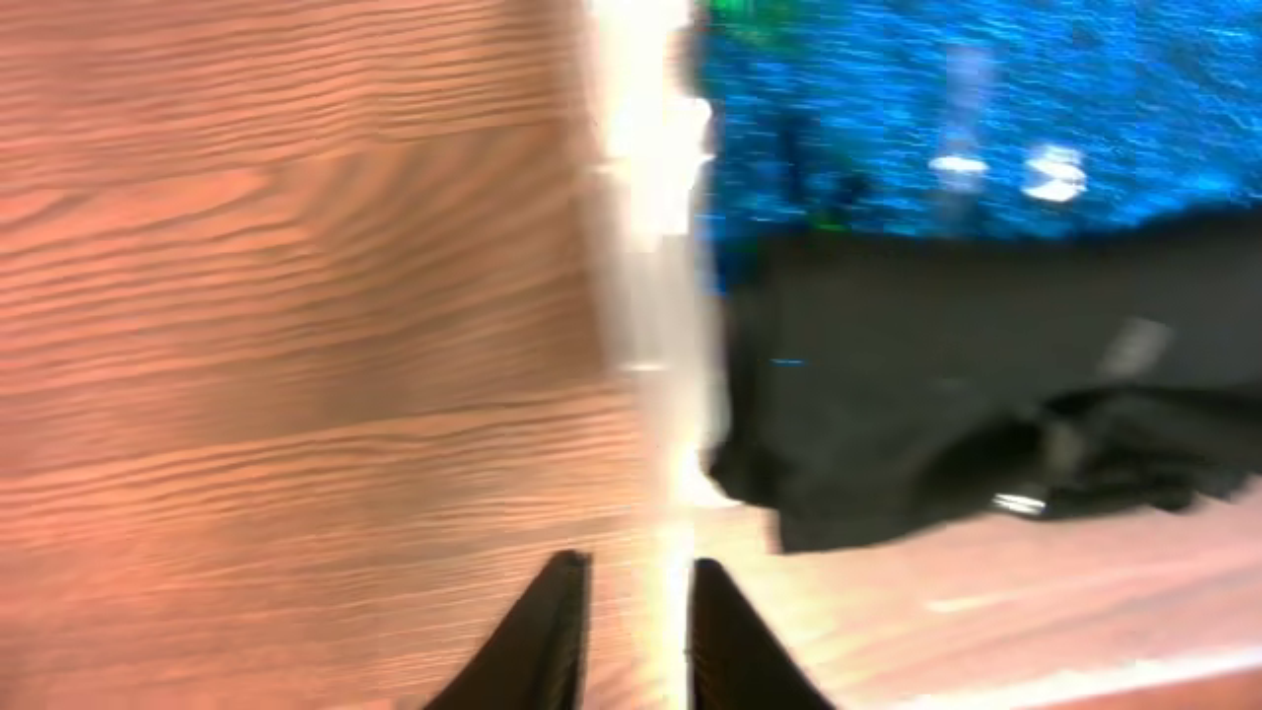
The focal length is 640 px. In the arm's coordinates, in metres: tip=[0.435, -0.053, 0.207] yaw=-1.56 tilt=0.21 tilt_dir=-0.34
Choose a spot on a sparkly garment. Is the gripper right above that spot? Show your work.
Sparkly garment: at (1000, 119)
Where the gripper would land: (600, 311)
Offset right in the picture: about 0.134 m
Offset up in the picture: about 0.081 m
Picture right, in the arm's axes = (cos(yaw), sin(yaw)) = (cos(-1.56), sin(-1.56)) = (0.011, -1.000)
Picture up, in the arm's axes = (-sin(yaw), cos(yaw)) = (1.000, 0.011)
Move = offset right * picture right + offset up * picture up = 0.134 * (0.011, -1.000) + 0.081 * (1.000, 0.011) = (0.082, -0.133) m
Goal = tip + move = (0.435, -0.053) + (0.082, -0.133) = (0.517, -0.186) m
Length of the move = sqrt(0.082^2 + (-0.133)^2) = 0.156 m
Lined up (within 0.02 m)? 0.156 >= 0.02, so no
